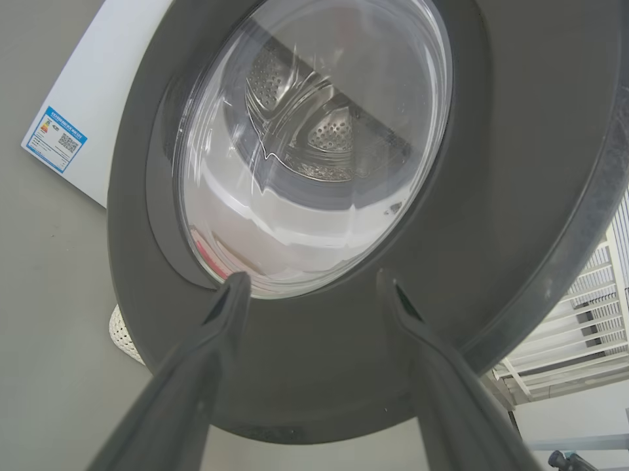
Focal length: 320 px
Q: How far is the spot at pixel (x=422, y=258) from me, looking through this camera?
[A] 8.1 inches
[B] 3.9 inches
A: [A] 8.1 inches
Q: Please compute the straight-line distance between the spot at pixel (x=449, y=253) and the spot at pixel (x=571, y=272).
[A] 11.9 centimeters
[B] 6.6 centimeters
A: [B] 6.6 centimeters
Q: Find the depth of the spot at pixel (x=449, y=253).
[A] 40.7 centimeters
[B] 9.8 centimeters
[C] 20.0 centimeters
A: [C] 20.0 centimeters
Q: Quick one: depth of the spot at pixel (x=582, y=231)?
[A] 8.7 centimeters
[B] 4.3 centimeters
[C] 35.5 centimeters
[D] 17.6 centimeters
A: [D] 17.6 centimeters
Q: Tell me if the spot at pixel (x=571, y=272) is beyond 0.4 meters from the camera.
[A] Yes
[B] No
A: [B] No
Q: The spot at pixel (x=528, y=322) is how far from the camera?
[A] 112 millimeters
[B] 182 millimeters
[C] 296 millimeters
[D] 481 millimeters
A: [B] 182 millimeters
